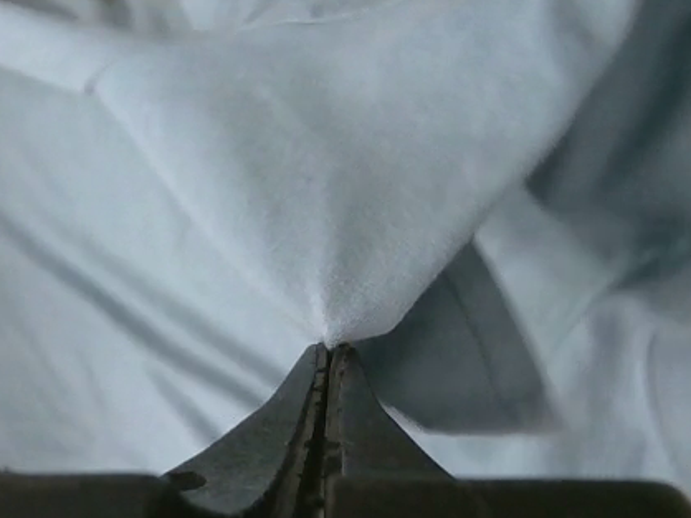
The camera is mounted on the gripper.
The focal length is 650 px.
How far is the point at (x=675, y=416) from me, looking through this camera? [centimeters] The point at (x=675, y=416) sits about 24.3 cm away.
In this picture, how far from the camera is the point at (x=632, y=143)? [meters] Depth: 0.222 m.
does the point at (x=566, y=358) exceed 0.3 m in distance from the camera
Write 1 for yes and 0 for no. 0
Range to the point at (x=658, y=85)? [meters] 0.212 m, roughly.
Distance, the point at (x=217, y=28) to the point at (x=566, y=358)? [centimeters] 21.3 cm or so.
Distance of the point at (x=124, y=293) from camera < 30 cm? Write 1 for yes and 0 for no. 0
